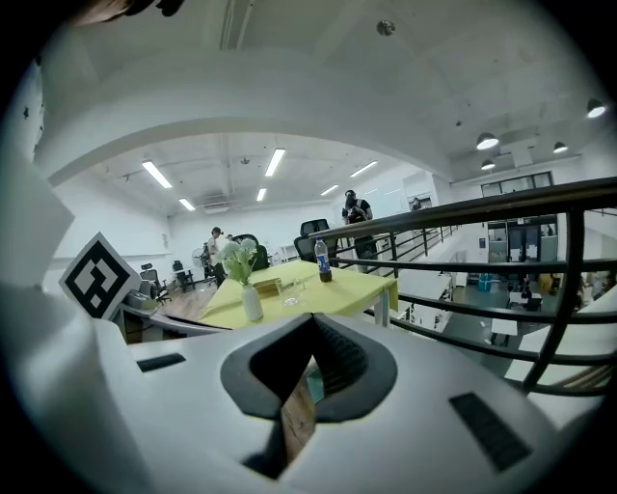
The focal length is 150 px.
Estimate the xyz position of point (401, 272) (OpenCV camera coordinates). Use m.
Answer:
(1.404, 0.476, 2.087)

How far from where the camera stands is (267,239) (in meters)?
5.262

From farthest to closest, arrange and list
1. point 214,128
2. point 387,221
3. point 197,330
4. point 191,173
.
point 191,173 → point 214,128 → point 387,221 → point 197,330

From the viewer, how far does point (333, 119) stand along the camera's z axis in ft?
4.754

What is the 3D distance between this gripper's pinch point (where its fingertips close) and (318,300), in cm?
46.5

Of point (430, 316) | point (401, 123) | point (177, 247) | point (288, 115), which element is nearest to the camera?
point (288, 115)

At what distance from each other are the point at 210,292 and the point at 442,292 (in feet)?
20.835

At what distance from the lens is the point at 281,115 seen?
46.23 inches

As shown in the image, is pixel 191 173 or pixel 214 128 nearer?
pixel 214 128

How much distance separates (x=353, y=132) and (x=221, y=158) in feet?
10.819

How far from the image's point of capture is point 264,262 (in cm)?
155.2

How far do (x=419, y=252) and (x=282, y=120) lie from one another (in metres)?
3.190

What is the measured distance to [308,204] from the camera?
5.784 meters

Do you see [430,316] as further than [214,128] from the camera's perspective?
Yes

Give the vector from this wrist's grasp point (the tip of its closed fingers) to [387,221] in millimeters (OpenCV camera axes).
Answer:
(360, -154, 544)

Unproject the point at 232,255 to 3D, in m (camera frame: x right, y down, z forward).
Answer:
(-0.288, 0.045, 0.482)

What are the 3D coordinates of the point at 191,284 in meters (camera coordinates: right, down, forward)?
(-4.543, 1.550, 4.397)

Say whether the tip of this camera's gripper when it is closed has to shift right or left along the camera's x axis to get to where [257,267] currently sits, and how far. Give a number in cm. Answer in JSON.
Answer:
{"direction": "left", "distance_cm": 59.8}

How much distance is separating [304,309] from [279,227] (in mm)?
5193

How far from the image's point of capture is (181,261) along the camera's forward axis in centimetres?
450.8

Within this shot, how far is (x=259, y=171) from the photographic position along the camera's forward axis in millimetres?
4122

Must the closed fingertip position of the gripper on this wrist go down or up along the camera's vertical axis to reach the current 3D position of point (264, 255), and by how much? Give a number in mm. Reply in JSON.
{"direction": "down", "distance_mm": 86}

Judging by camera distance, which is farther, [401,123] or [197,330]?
[401,123]

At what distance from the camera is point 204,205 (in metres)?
4.722

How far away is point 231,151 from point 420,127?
439.8cm

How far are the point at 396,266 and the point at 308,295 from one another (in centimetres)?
44.8

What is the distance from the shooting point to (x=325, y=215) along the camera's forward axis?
5733 millimetres
